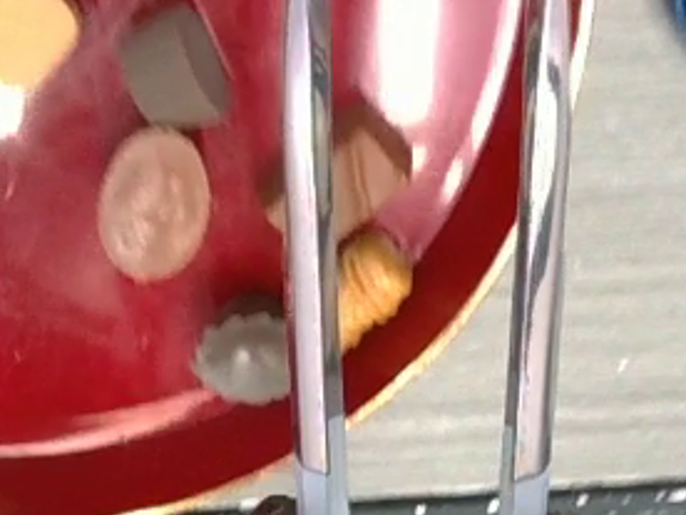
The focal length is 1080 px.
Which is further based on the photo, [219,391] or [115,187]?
[219,391]

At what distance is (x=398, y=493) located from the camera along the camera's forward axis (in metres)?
0.336

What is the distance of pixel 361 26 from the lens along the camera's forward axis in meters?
0.256

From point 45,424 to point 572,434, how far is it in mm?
156

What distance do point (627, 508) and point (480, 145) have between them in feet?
0.468

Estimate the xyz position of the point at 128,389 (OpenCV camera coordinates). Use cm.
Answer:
(-6.0, 3.8, 30.8)

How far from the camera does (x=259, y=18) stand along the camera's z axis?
10.04 inches

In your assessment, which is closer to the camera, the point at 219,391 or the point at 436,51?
the point at 436,51

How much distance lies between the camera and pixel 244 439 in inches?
11.76

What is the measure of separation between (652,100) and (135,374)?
0.516 ft

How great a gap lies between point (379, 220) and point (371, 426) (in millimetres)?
72

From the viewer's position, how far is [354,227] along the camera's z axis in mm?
267

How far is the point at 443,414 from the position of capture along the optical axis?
319 millimetres

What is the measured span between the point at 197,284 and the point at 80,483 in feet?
0.232

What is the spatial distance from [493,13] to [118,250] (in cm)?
10.4

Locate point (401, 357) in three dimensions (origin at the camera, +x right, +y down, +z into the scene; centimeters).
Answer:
(1.5, 2.6, 27.6)

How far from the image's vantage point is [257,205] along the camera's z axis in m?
0.279

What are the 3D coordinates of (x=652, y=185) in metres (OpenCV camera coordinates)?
(0.082, -0.019, 0.281)

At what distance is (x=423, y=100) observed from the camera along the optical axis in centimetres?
26.5

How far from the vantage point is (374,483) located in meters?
0.333
